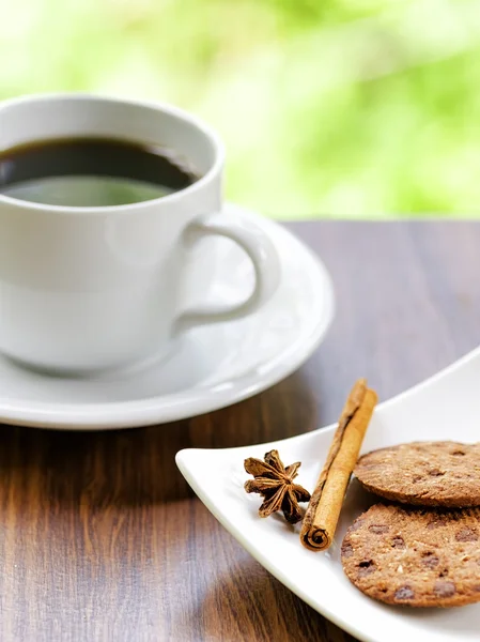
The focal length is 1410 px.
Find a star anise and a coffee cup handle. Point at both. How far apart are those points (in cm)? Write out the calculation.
Star anise: pixel (276, 486), depth ≈ 48.5 cm
Coffee cup handle: pixel (253, 251), depth ≈ 56.7 cm
Offset across the image ≈ 8.5 cm
Depth offset = 56.7 - 48.5 = 8.2 cm
Total distance = sqrt(offset across the image^2 + depth offset^2) = sqrt(8.5^2 + 8.2^2) = 11.8 cm
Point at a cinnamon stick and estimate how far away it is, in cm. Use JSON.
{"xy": [337, 469], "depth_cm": 50.3}
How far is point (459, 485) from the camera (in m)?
0.48
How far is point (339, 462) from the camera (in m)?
0.51
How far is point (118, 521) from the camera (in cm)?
51.1
